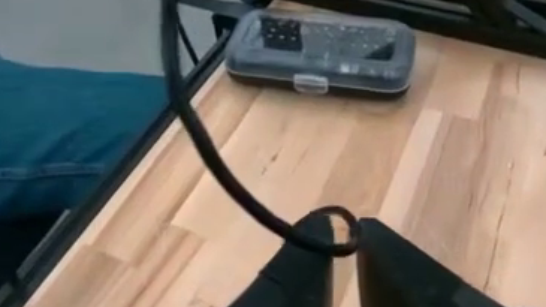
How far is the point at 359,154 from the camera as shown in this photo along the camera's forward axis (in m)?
0.364

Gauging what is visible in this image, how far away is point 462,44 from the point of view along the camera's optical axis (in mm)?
431

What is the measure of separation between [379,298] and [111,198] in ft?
1.014

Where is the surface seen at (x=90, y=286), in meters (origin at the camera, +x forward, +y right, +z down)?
(0.319, -0.117, 0.086)

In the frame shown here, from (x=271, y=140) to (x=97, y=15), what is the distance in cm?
160.5

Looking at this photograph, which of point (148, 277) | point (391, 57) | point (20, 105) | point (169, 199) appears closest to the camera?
point (148, 277)

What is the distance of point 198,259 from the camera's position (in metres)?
0.323

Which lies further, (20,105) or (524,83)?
(20,105)

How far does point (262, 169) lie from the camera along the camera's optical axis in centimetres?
36.4

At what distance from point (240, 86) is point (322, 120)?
82 mm

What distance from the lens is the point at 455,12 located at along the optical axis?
16.91 inches

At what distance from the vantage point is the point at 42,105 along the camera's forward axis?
1.874ft

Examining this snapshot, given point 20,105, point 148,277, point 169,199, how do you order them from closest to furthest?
point 148,277 < point 169,199 < point 20,105

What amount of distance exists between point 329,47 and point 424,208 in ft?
0.517

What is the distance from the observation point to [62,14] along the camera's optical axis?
5.914 ft

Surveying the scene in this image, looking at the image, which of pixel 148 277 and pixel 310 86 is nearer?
pixel 148 277

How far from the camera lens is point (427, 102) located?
15.38 inches

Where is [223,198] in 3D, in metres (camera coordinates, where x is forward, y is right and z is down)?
(0.352, -0.035, 0.032)

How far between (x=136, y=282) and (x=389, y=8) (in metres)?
0.320

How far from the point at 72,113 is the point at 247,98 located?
25.0 centimetres

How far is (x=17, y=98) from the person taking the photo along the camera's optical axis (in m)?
0.582

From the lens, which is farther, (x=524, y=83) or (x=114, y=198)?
(x=524, y=83)

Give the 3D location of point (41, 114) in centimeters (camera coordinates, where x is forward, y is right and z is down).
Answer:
(56.7, -26.4, -4.5)
